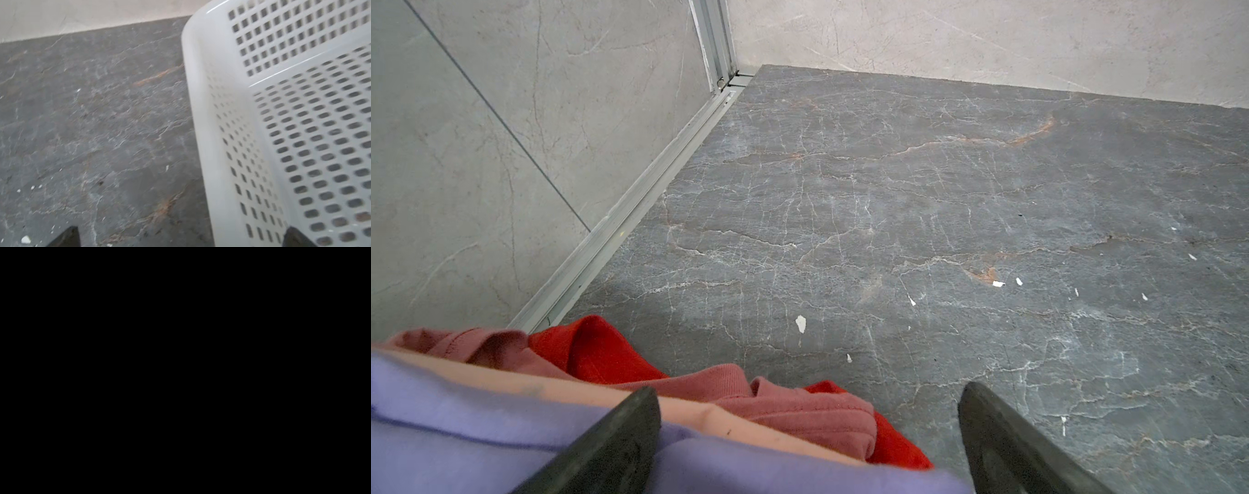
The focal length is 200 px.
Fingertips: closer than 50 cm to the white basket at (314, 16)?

Yes

